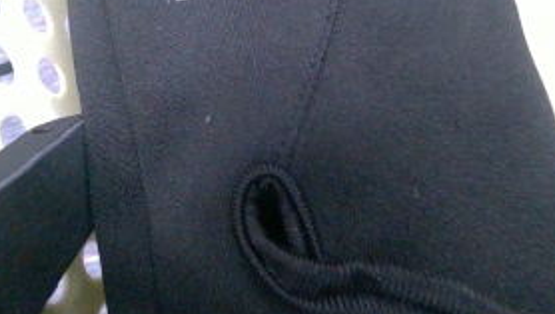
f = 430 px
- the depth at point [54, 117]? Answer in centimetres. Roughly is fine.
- In camera coordinates, point [54, 117] has a depth of 9cm.
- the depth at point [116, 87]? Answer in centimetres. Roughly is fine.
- In camera coordinates, point [116, 87] has a depth of 9cm.
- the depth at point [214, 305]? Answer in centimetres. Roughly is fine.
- In camera coordinates, point [214, 305] has a depth of 7cm.
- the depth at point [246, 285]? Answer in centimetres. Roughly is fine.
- In camera coordinates, point [246, 285] has a depth of 7cm.
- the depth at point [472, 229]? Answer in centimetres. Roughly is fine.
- In camera coordinates, point [472, 229] has a depth of 7cm.
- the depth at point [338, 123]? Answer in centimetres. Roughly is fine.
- In camera coordinates, point [338, 123] has a depth of 8cm.
